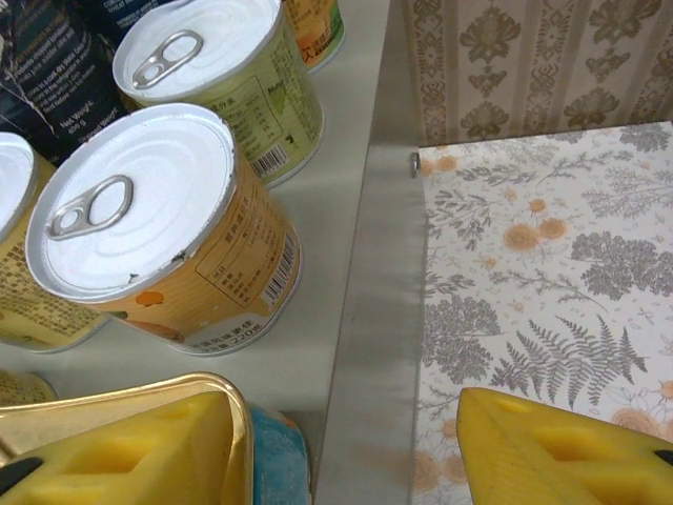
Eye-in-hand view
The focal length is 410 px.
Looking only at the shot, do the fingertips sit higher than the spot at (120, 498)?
yes

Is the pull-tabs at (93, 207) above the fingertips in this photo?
yes

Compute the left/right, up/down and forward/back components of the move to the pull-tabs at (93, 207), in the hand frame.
left 81 millimeters, up 29 millimeters, forward 58 millimeters

